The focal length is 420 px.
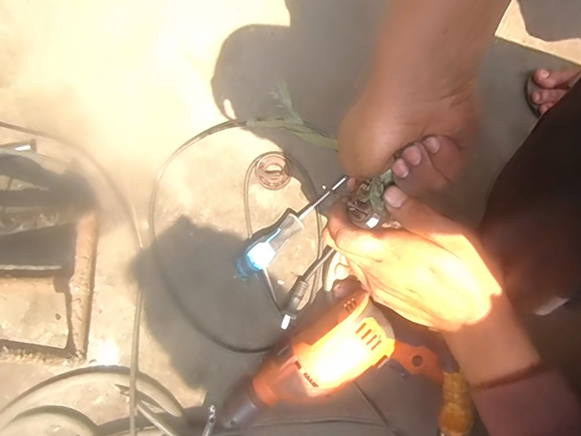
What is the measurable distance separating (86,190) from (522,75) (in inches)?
26.66

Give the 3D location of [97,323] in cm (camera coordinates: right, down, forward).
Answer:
(-26.7, 14.5, 57.7)

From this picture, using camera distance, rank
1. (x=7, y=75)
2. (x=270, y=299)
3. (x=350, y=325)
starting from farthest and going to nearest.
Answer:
(x=7, y=75)
(x=270, y=299)
(x=350, y=325)

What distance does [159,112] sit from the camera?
64.1cm

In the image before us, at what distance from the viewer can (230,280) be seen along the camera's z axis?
0.58 meters

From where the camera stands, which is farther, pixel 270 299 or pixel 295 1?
pixel 295 1

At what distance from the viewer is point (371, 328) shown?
0.49 m

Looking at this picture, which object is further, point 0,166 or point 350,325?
point 0,166

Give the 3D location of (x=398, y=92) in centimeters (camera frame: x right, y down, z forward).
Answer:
(6.2, -7.2, 24.1)

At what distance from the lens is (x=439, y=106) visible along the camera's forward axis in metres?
0.25

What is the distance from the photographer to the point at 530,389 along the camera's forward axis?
277 mm

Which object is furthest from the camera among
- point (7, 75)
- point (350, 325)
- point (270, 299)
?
point (7, 75)

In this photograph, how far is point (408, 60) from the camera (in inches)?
9.08

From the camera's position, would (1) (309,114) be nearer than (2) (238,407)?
No

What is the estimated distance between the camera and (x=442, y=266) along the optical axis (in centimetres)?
29.6

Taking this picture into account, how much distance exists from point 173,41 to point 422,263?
53.7 cm

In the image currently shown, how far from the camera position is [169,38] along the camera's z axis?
0.64 metres

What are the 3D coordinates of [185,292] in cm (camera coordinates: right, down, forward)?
(-14.5, 10.3, 57.8)

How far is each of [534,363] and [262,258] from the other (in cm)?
34.2

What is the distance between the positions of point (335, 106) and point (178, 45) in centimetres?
26.0

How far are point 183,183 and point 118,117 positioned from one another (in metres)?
0.14

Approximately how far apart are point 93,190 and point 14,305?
0.623 ft

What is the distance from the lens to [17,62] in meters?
0.65
